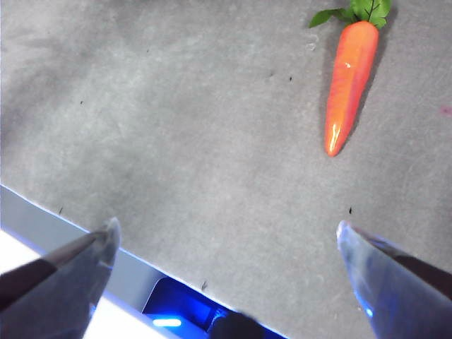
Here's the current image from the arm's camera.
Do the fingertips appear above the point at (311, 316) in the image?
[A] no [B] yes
[B]
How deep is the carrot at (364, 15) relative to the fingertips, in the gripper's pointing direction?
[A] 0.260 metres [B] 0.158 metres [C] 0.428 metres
[A]
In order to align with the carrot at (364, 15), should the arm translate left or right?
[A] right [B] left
[A]
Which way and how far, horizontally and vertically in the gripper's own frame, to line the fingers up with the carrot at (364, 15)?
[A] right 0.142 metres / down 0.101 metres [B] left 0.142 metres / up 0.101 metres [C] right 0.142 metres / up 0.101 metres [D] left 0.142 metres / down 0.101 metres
[C]
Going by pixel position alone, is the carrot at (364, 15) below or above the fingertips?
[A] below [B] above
[B]
